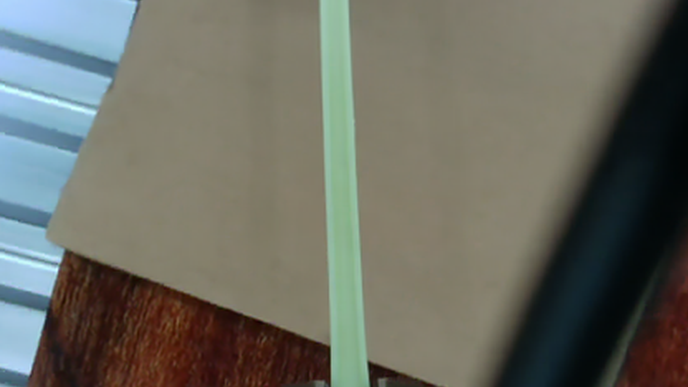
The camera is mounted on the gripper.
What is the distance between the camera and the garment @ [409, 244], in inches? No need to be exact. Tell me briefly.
I don't see the garment anywhere in the frame.
